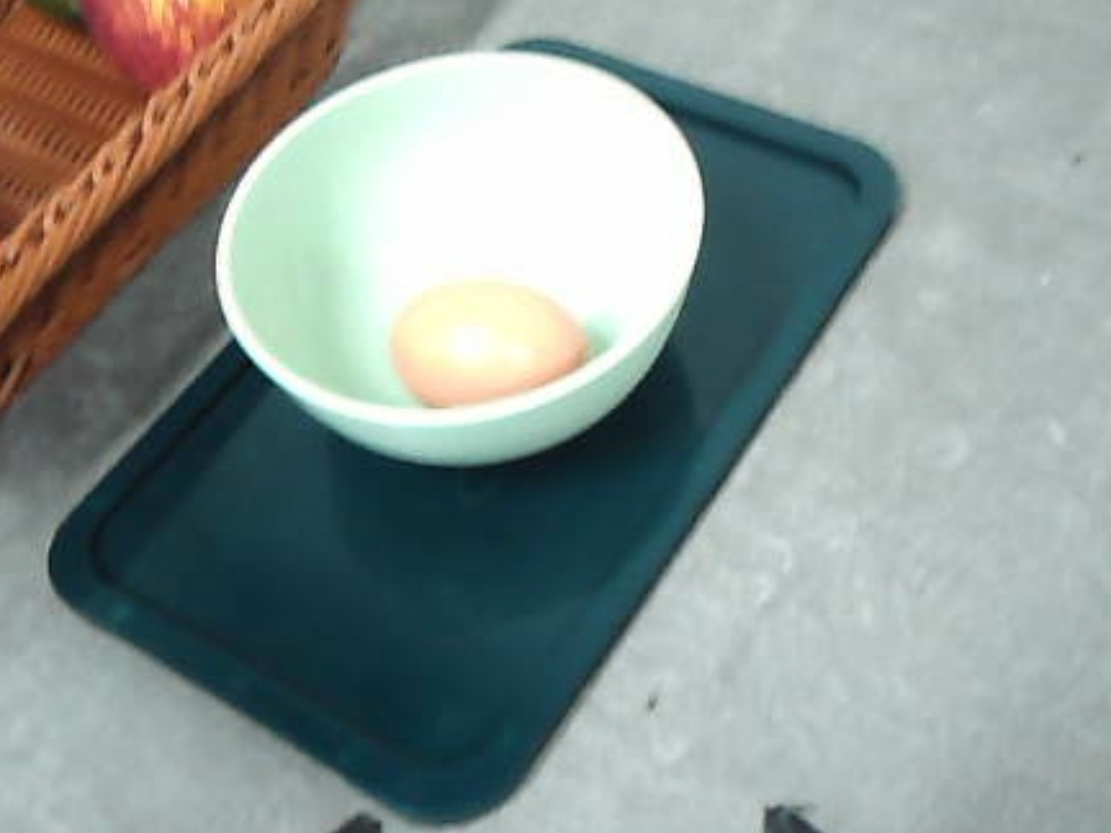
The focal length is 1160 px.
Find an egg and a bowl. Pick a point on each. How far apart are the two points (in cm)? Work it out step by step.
Egg: at (474, 340), depth ≈ 32.5 cm
Bowl: at (479, 163), depth ≈ 36.1 cm
Difference in the image plane ≈ 6.2 cm
Depth difference = 36.1 - 32.5 = 3.6 cm
Distance = sqrt(difference in the image plane^2 + depth difference^2) = sqrt(6.2^2 + 3.6^2) = 7.2 cm
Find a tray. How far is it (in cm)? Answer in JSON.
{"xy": [410, 618], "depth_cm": 33.0}
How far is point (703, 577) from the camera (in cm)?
33.1
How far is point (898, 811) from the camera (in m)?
0.295
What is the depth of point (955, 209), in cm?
38.4
